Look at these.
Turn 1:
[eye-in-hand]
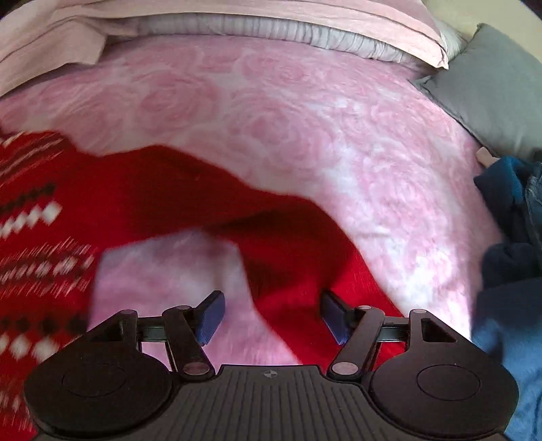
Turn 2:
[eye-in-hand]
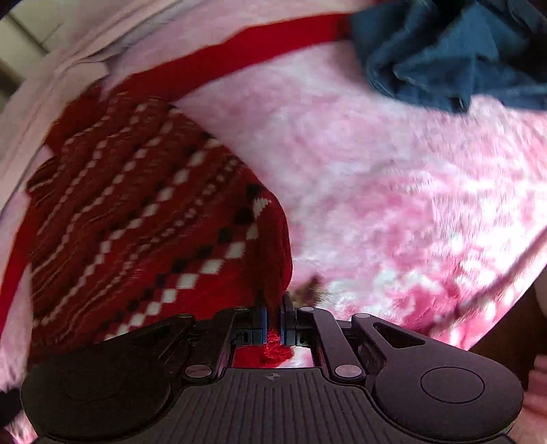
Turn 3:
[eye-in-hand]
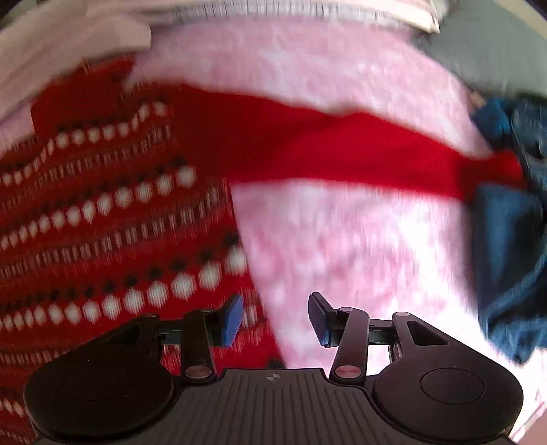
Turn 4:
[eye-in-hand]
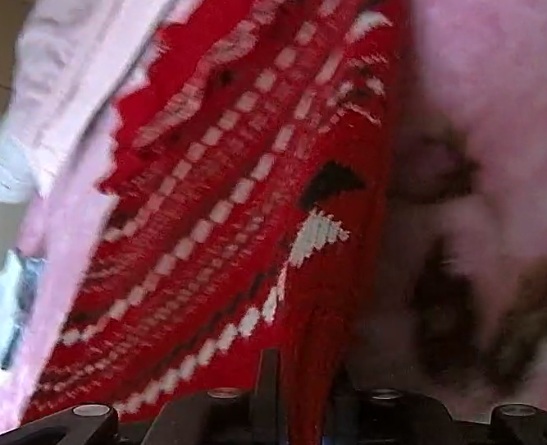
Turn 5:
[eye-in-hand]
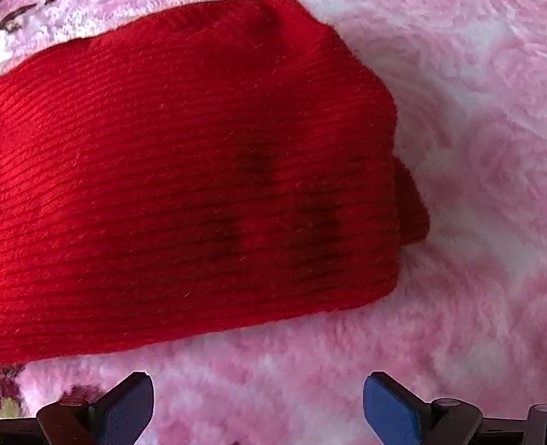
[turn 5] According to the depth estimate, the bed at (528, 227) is 28.3 centimeters from the camera.
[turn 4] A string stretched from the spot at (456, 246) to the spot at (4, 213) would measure 224.6 centimeters.
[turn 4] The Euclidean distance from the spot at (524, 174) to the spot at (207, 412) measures 14.7 centimeters.
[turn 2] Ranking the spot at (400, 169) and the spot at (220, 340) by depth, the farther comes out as the spot at (400, 169).
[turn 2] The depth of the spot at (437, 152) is 21.8 centimeters.
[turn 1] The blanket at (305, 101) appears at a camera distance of 26.0 centimeters.
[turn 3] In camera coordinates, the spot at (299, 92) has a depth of 32.0 centimeters.
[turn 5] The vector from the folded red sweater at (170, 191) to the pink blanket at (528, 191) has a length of 25.6 centimeters.
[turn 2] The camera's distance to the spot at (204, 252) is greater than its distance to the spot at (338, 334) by 14.8 centimeters.
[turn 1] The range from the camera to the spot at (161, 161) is 17.4 centimeters.
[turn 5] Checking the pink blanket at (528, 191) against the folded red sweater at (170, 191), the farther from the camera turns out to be the pink blanket.
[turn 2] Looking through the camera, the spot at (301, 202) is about 24.3 centimeters away.
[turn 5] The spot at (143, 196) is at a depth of 22.1 centimeters.
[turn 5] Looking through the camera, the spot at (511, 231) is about 28.2 centimeters away.
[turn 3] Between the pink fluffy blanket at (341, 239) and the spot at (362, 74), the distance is 32.9 centimeters.
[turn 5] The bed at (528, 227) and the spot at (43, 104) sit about 34.5 centimeters from each other.
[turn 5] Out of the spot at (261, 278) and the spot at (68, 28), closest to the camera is the spot at (261, 278).
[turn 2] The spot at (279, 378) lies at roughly 5.5 centimeters from the camera.
